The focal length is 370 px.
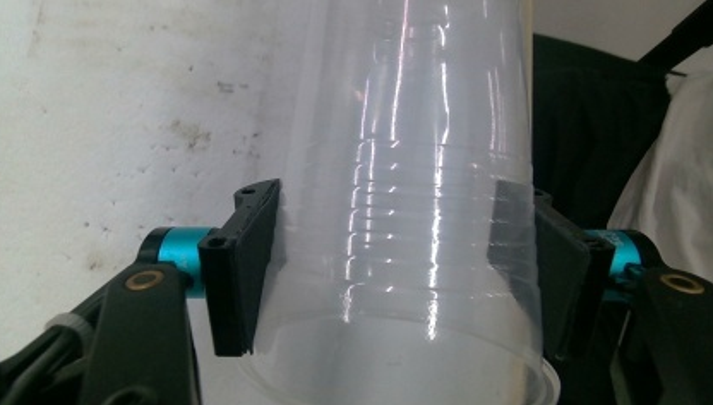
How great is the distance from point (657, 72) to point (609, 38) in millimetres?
607

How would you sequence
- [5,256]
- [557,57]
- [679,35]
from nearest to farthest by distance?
[5,256]
[557,57]
[679,35]

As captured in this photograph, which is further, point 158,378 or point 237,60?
point 237,60

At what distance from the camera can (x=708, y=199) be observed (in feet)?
1.000

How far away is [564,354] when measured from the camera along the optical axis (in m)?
0.082

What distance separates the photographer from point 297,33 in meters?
0.207

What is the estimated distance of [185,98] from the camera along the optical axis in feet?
0.637

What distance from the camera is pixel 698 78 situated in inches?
14.65

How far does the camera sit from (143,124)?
0.189 m

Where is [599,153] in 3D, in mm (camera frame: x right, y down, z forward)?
(232, -47, 355)

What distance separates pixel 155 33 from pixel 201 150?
0.231ft

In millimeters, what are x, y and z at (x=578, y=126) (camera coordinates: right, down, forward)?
(215, -74, 359)

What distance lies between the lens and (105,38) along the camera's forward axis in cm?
19.5

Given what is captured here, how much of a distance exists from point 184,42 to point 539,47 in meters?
0.369

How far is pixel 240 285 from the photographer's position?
79 millimetres

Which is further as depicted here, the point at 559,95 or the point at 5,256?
the point at 559,95

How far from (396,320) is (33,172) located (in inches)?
7.87

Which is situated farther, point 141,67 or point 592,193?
point 592,193

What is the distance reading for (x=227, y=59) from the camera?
20.0 centimetres

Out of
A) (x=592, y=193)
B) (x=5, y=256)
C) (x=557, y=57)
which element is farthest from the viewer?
(x=557, y=57)

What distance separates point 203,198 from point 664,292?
18.0cm

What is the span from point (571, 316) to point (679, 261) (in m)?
0.326

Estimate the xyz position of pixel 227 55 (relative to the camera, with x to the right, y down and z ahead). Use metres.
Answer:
(-0.070, -0.079, 0.201)
